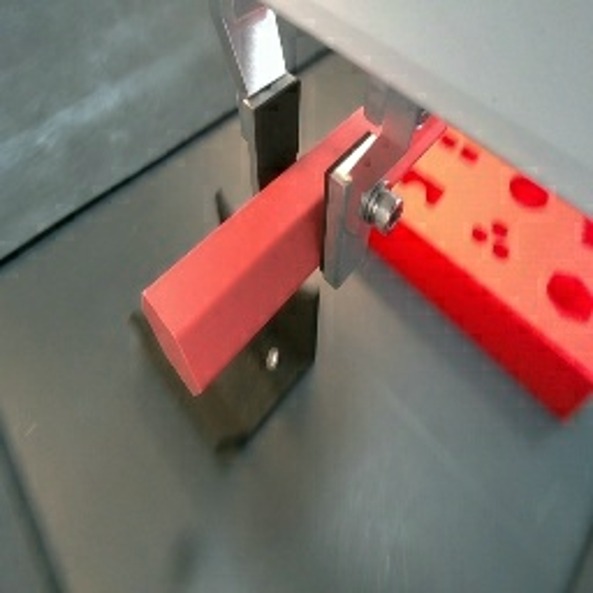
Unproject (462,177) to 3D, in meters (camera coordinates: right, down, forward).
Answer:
(0.171, -0.089, 0.356)

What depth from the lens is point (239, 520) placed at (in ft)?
0.857

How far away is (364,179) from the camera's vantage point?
12.8cm

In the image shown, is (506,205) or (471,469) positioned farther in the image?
(506,205)

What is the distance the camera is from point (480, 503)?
0.262 m

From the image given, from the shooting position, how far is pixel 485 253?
0.309 metres

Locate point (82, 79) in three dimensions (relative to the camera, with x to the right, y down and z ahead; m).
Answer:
(-0.240, -0.188, 0.414)

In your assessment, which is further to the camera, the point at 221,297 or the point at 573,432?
the point at 573,432

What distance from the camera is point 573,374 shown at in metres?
0.265

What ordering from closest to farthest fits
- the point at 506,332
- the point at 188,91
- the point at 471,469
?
the point at 471,469
the point at 506,332
the point at 188,91

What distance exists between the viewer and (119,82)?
16.98 inches

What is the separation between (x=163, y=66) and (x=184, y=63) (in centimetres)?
2.7

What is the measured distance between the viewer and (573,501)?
0.860 ft

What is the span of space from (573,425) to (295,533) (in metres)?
0.232

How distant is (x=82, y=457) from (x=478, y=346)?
342 mm

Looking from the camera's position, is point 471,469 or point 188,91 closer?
point 471,469

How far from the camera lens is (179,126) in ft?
1.517

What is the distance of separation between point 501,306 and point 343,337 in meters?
0.130

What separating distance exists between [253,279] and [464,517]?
0.745ft

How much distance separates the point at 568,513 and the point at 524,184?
0.226 meters

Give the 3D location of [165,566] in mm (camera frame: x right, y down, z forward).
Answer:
(-86, 140, 248)

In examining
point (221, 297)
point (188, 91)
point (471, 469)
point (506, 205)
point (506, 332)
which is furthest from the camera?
point (188, 91)

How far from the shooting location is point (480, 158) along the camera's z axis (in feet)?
1.211
